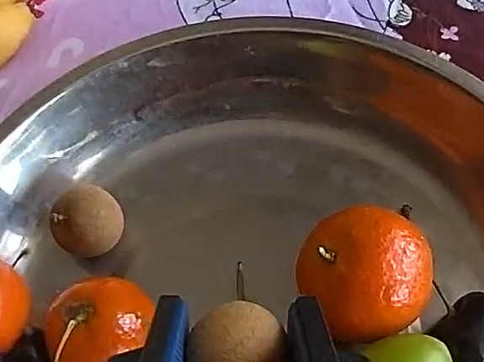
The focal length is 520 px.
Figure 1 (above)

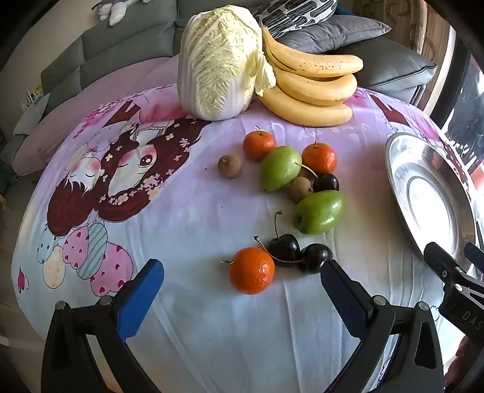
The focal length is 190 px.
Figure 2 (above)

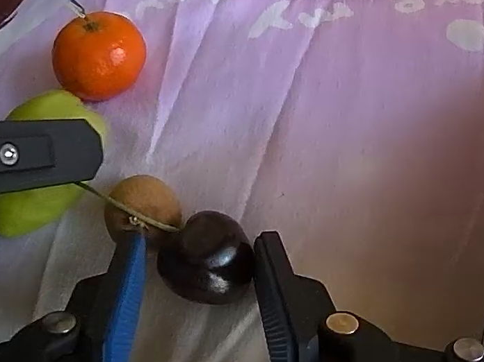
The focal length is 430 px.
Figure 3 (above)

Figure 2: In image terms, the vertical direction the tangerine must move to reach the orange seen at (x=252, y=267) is down.
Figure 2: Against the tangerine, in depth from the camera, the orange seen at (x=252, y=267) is closer.
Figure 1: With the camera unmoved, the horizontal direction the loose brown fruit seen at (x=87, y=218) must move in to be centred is right.
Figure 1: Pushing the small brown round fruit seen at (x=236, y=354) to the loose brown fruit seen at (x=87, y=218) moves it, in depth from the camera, farther
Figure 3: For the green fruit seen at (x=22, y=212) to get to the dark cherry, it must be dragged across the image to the right.
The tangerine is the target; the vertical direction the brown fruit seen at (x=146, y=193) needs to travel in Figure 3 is up.
